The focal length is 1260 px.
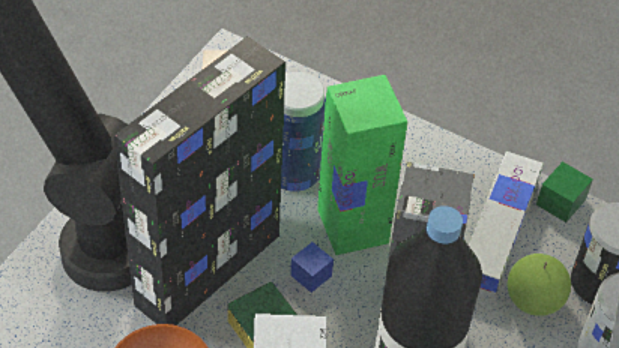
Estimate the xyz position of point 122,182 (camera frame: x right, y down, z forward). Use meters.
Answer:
(-0.185, 0.008, 1.238)

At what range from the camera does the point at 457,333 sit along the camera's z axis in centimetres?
119.9

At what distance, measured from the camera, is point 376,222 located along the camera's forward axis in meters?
1.445

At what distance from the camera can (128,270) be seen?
140.7cm

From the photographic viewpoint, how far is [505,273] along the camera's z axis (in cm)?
146.7

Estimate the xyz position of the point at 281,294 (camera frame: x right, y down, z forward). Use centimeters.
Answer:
(-3.1, 13.4, 139.3)

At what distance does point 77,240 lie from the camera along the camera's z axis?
142.7 centimetres

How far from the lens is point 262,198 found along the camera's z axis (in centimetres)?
139.2

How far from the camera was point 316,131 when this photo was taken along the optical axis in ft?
4.764

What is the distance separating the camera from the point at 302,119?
1.428m

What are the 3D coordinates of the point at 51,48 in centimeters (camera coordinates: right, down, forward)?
(-25.0, -12.2, 121.3)

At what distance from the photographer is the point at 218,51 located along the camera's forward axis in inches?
64.00
